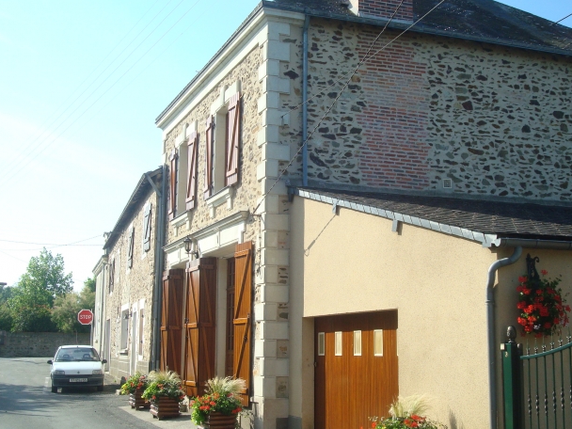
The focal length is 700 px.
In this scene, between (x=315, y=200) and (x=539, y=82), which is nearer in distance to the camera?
(x=315, y=200)

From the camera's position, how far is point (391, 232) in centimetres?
775

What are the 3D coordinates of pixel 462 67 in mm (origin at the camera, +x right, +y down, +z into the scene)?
(2911, -2430, 11394)

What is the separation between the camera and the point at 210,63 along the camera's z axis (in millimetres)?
13347

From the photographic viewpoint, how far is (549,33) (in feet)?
42.8

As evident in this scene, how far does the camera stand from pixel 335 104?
10.8m

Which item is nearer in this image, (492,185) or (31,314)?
(492,185)

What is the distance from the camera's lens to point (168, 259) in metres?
16.1

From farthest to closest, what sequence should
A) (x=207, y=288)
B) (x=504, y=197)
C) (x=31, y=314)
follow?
1. (x=31, y=314)
2. (x=207, y=288)
3. (x=504, y=197)

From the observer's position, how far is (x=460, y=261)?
6.63 meters

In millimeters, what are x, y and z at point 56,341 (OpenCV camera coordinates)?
(-14619, 8138, 44847)

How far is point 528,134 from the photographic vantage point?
37.5ft

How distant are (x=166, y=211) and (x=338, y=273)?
8822 mm

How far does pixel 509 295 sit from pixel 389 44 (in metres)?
5.98

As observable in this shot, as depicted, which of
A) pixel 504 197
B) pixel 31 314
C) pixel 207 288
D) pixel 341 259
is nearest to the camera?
pixel 341 259

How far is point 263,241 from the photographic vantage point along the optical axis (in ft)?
34.1

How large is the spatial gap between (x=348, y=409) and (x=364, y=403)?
0.47m

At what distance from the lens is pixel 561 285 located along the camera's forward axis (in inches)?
256

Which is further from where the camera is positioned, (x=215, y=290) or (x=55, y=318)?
(x=55, y=318)

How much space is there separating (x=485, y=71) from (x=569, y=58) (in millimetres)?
1678

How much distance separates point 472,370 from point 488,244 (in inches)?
47.0

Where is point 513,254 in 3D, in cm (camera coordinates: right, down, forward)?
(206, 36, 626)

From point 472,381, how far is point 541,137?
6377 mm
